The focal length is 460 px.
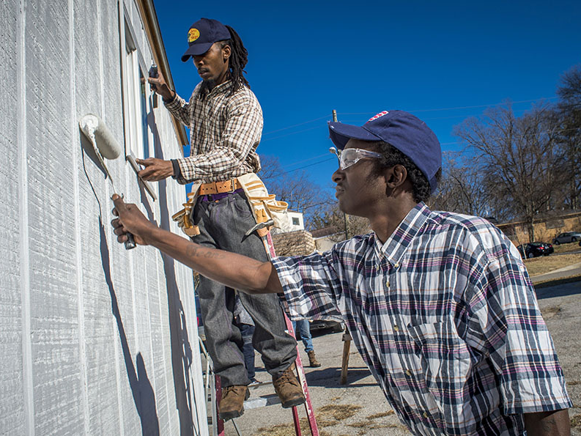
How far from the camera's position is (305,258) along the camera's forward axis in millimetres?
2012

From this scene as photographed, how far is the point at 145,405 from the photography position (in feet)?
5.83

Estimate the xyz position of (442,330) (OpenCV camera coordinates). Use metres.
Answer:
(0.50, 0.37, 1.52)

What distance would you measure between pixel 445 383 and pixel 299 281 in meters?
0.71

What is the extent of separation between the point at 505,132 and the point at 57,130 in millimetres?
42899

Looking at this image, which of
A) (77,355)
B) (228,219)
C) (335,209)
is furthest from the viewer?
(335,209)

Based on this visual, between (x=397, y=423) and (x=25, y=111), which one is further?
(x=397, y=423)

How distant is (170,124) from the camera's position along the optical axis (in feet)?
14.7

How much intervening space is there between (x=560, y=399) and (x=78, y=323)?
131 cm

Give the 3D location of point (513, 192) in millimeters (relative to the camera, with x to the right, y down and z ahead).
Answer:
(18928, -2169, 39046)

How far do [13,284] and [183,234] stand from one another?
4226mm

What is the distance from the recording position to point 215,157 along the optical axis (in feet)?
8.00

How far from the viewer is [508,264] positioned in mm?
1419

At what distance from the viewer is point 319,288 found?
1972 millimetres

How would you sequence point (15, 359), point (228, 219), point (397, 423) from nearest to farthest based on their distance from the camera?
point (15, 359), point (228, 219), point (397, 423)

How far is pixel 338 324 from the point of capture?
1256cm

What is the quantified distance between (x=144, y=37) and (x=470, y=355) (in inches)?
111

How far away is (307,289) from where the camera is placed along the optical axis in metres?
1.97

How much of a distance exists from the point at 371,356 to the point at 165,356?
121 centimetres

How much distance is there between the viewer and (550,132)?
125 feet

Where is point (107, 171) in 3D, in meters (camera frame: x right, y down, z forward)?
(-0.59, -0.15, 1.49)

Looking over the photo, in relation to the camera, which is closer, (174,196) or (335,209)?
(174,196)
